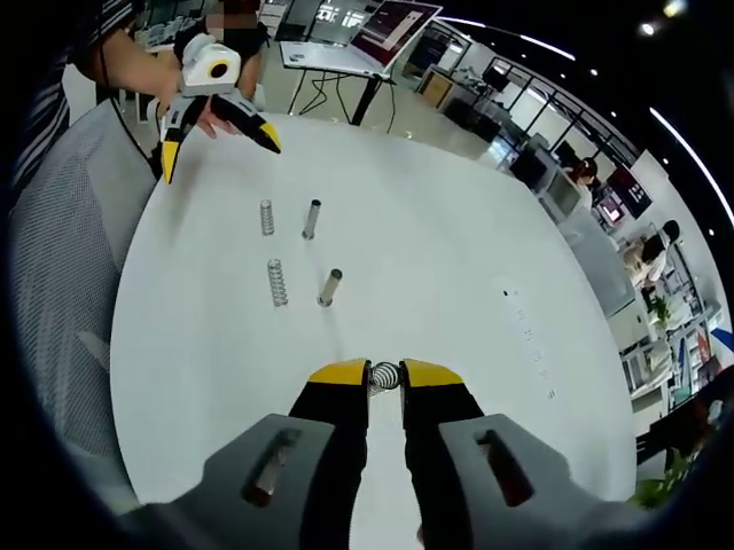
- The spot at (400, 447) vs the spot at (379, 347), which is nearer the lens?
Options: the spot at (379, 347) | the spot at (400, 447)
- the spot at (400, 447)
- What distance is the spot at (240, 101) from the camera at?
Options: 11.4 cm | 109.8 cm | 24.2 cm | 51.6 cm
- 24.2 cm
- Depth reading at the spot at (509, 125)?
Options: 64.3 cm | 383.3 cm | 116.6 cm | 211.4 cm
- 383.3 cm
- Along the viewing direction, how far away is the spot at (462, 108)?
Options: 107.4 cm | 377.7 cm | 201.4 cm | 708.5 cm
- 377.7 cm
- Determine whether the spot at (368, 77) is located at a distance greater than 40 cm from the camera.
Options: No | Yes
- Yes
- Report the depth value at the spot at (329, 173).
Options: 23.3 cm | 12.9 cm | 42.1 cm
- 42.1 cm
